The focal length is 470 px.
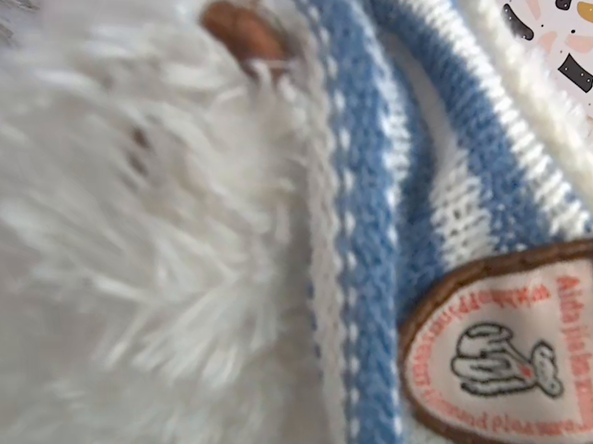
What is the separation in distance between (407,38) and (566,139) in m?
0.027

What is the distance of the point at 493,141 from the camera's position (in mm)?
63

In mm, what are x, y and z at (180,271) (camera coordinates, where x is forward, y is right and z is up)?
(67, -14, -6)

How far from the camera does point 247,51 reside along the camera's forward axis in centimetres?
6.7

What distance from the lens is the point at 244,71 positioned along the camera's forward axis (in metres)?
0.066

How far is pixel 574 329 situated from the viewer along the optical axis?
0.059 meters

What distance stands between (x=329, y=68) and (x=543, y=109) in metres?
0.031

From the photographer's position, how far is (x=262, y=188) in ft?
0.218

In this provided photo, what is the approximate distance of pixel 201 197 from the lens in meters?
0.066

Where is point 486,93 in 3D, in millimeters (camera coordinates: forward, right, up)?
(65, 27, 17)

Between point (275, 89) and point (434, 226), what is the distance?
1.09 inches

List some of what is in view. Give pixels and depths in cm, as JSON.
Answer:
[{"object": "badge", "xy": [519, 357], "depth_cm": 6.3}]

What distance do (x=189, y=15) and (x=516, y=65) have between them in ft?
0.148

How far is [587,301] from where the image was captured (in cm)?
5.8

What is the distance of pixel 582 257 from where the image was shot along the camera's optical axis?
59 millimetres
